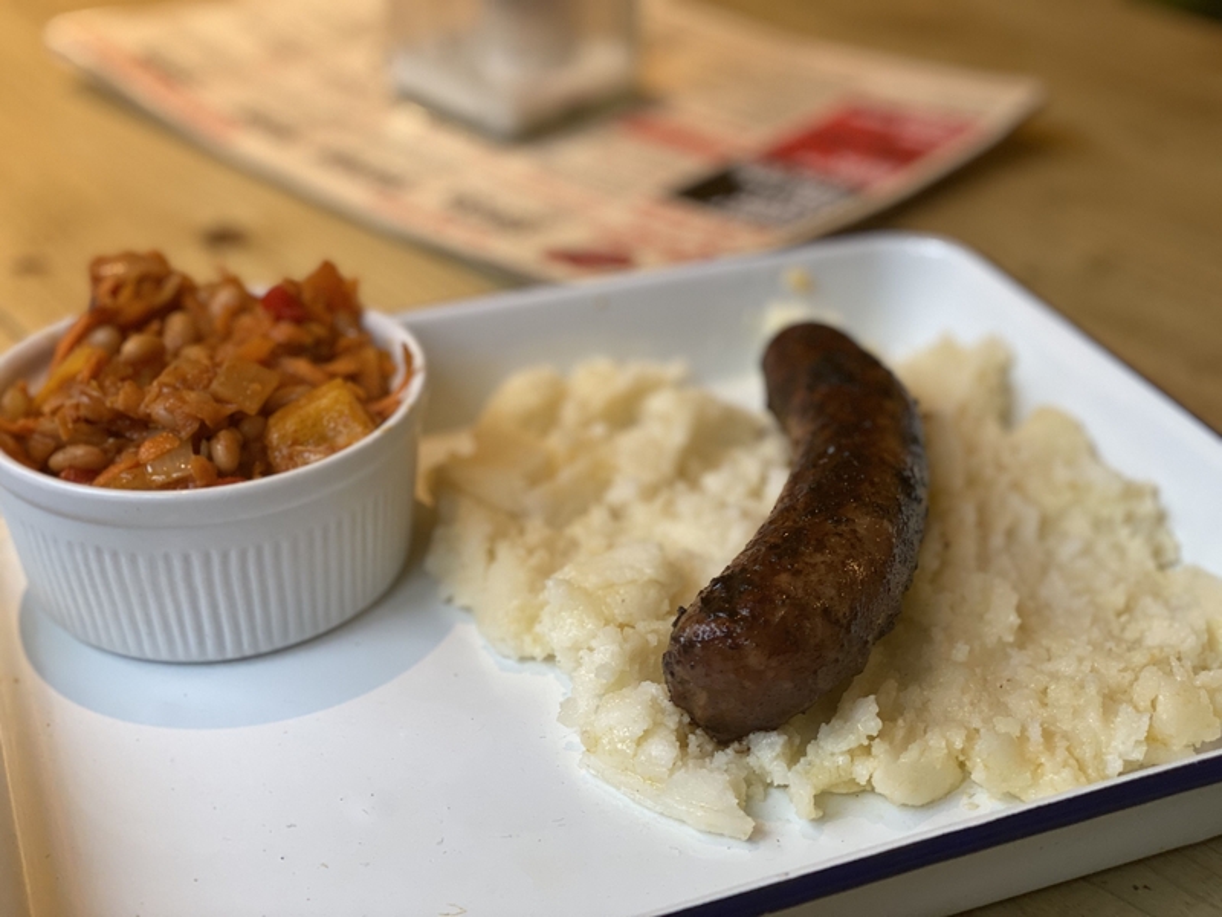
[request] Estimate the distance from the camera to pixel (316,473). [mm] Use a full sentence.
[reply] The z-distance from the camera to pixel (316,473) is 447 mm.
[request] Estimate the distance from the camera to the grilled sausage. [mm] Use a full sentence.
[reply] The z-distance from the camera to the grilled sausage is 422 mm.
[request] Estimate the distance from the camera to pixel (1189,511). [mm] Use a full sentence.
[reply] The z-distance from the camera to pixel (1189,511) is 486 mm.
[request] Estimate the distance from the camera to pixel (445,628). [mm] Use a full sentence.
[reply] The z-distance from the camera to pixel (445,628) is 474 mm.
